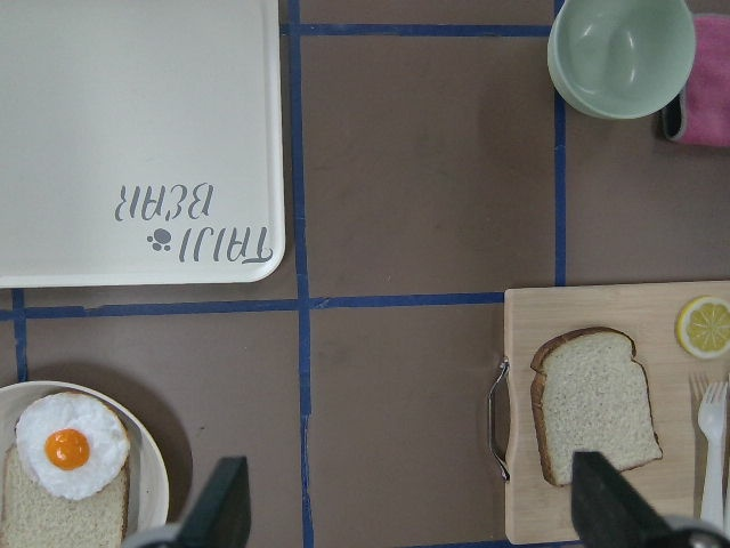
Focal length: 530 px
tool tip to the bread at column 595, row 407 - 38.8 centimetres.
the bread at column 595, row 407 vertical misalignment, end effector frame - Down by 10.0 centimetres.
